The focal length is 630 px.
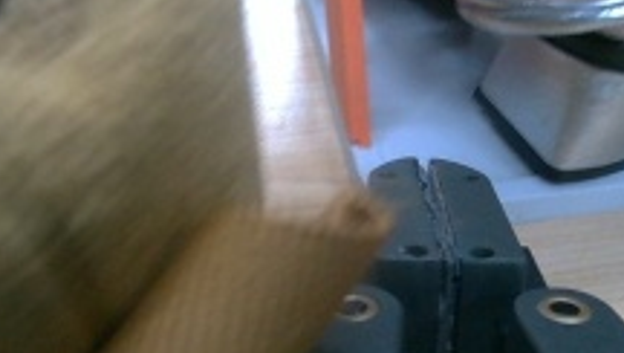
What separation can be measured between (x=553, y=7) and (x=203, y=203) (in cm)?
12.2

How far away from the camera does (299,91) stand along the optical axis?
245 mm

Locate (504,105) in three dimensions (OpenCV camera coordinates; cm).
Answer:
(6.5, -2.4, 20.8)

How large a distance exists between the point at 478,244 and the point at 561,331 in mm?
21

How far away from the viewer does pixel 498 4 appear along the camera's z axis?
16.2 cm

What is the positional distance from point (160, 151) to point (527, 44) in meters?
0.16

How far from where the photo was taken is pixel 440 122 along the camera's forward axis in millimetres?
220

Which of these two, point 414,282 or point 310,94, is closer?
point 414,282

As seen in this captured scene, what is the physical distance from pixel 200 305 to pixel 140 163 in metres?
0.02

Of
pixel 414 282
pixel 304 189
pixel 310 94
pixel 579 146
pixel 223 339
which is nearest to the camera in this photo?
pixel 223 339

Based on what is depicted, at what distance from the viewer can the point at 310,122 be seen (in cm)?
23.3

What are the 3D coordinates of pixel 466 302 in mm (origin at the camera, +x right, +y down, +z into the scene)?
(21, 17, 83)

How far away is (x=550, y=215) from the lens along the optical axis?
0.659 ft

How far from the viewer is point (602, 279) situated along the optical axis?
0.611 feet

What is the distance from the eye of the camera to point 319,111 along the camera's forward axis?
23.7 centimetres

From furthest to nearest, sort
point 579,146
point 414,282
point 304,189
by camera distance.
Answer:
point 304,189 > point 579,146 > point 414,282

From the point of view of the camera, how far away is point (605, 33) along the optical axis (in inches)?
6.52

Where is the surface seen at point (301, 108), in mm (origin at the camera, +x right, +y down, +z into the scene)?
(-3, -25, 238)

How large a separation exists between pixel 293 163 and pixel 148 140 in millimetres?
156

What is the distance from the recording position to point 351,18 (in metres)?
0.20

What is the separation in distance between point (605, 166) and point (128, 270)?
7.07 inches

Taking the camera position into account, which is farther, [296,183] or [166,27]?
[296,183]

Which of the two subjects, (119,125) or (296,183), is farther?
(296,183)
